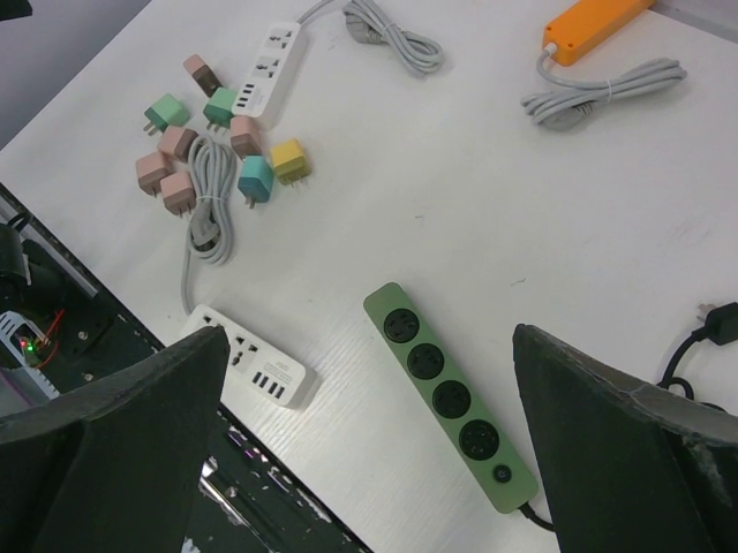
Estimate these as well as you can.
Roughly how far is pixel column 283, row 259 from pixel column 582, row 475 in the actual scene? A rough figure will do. Approximately 53 cm
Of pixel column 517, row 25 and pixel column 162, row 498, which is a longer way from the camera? Pixel column 517, row 25
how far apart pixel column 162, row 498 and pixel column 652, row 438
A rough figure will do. Approximately 9 cm
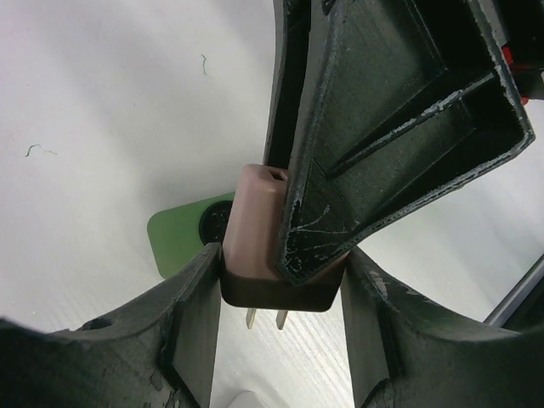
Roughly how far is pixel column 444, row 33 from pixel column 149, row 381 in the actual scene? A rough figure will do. Approximately 10 cm
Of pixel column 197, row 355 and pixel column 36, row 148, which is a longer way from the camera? Pixel column 36, row 148
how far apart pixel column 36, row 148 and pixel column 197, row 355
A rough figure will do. Approximately 22 cm
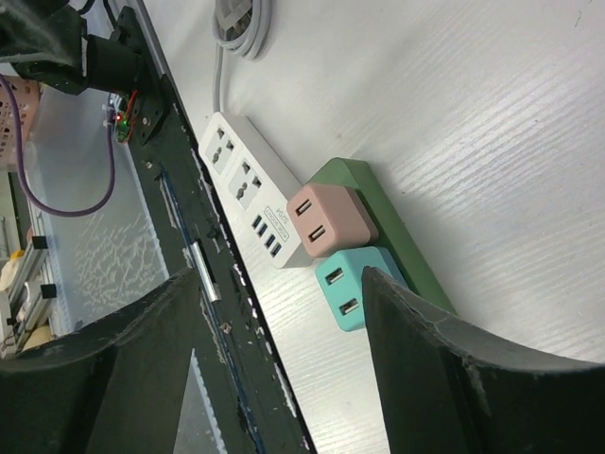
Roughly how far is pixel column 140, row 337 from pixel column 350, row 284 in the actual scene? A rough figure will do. Approximately 14 cm
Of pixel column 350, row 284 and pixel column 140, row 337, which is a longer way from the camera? Pixel column 350, row 284
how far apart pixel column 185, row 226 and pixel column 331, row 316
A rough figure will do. Approximately 22 cm
